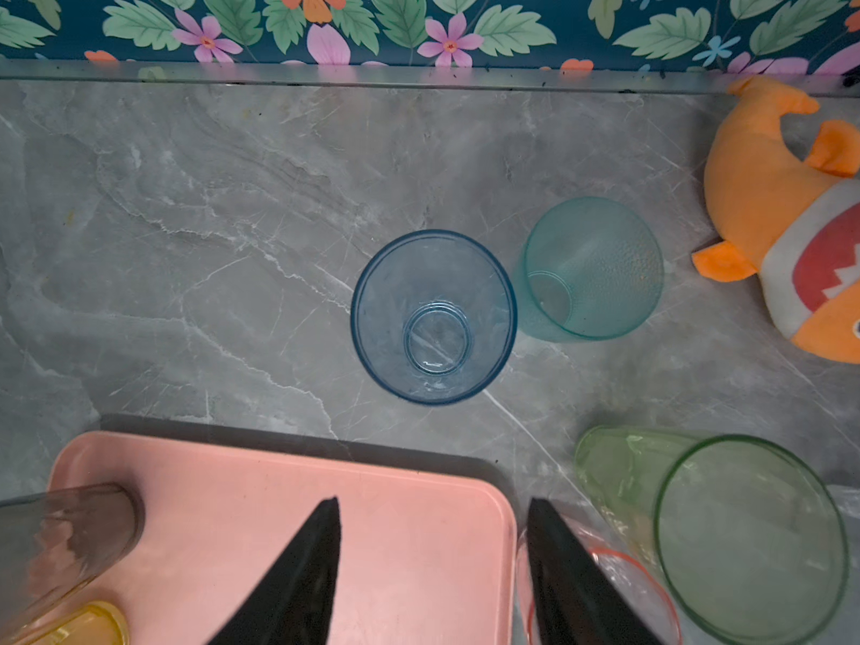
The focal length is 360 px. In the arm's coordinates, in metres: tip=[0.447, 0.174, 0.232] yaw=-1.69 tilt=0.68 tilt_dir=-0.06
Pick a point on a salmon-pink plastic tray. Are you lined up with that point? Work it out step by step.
Salmon-pink plastic tray: at (429, 531)
Going straight down, the gripper lands at: (436, 438)
Offset right in the image ≈ -0.005 m
Offset up in the image ≈ -0.066 m
Image right, in the arm's axes = (cos(yaw), sin(yaw)) = (cos(-1.69), sin(-1.69)) = (-0.119, -0.993)
Image up, in the arm's axes = (-sin(yaw), cos(yaw)) = (0.993, -0.119)
Move = offset right × image right + offset up × image up = -0.005 × (-0.119, -0.993) + (-0.066) × (0.993, -0.119) = (-0.065, 0.013) m
Goal = tip + move = (0.447, 0.174) + (-0.065, 0.013) = (0.382, 0.187) m
Length of the move = √((-0.065)² + 0.013²) = 0.066 m
Lined up (within 0.02 m)? 0.066 ≥ 0.02, so no
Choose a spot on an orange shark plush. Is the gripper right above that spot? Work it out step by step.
Orange shark plush: at (816, 229)
Going straight down, the gripper lands at: (436, 438)
Offset right in the image ≈ 0.267 m
Offset up in the image ≈ 0.139 m
Image right, in the arm's axes = (cos(yaw), sin(yaw)) = (cos(-1.69), sin(-1.69)) = (-0.119, -0.993)
Image up, in the arm's axes = (-sin(yaw), cos(yaw)) = (0.993, -0.119)
Move = offset right × image right + offset up × image up = 0.267 × (-0.119, -0.993) + 0.139 × (0.993, -0.119) = (0.106, -0.282) m
Goal = tip + move = (0.447, 0.174) + (0.106, -0.282) = (0.553, -0.108) m
Length of the move = √(0.106² + (-0.282)²) = 0.301 m
Lined up (within 0.02 m)? 0.301 ≥ 0.02, so no
